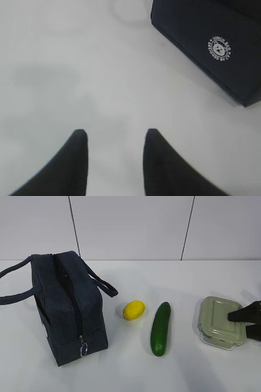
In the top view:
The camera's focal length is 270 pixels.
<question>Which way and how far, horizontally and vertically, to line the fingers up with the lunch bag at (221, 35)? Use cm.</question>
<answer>13.3 centimeters to the right, 0.1 centimeters up.</answer>
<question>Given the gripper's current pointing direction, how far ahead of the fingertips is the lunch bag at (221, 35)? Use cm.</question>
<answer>Around 23.7 centimeters.</answer>
